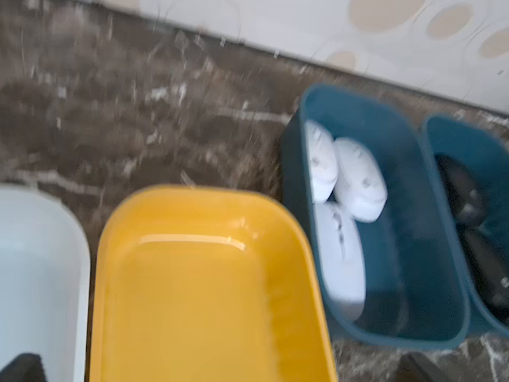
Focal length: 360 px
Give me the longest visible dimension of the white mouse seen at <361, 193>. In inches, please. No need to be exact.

4

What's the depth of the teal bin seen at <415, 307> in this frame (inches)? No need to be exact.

15

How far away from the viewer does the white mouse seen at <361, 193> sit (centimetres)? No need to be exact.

39

